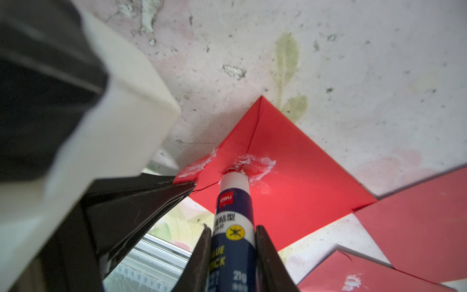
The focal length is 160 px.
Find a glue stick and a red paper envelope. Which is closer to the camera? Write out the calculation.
Glue stick: pixel (232, 262), depth ≈ 7.0 cm
Red paper envelope: pixel (305, 193), depth ≈ 13.0 cm
Depths: 7.0 < 13.0
Answer: glue stick
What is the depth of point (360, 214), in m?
0.127
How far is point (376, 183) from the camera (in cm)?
11.5
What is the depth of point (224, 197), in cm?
10.5
